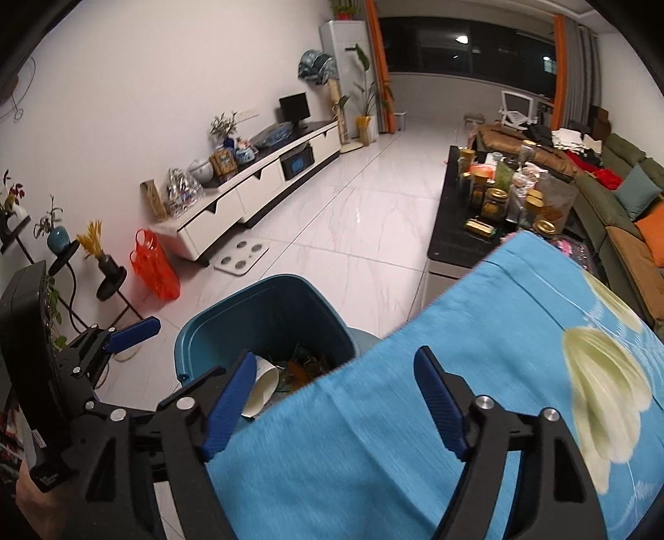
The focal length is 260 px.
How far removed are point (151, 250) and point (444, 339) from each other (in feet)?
5.218

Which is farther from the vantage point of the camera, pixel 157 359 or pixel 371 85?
pixel 371 85

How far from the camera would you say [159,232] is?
1.365 meters

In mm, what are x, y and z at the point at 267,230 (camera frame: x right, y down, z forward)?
(-498, -437, 1845)

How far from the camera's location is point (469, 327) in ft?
0.633

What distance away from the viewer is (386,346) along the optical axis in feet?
0.648

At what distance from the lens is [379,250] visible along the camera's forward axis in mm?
1522

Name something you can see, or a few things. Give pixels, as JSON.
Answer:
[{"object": "pale flower", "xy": [603, 394]}]

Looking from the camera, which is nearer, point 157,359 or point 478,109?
point 157,359

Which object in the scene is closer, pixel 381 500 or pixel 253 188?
pixel 381 500

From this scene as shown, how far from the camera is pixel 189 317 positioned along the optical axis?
129.7cm

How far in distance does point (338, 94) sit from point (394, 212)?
2208 millimetres

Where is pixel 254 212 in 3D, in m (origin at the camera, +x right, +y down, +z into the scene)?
(-0.635, -0.606, 1.899)

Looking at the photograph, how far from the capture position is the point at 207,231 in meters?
1.524

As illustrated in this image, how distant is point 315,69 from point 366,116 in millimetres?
964

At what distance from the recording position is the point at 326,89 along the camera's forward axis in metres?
2.760

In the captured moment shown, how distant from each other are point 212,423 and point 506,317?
234mm

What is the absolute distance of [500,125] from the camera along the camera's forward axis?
7.002ft
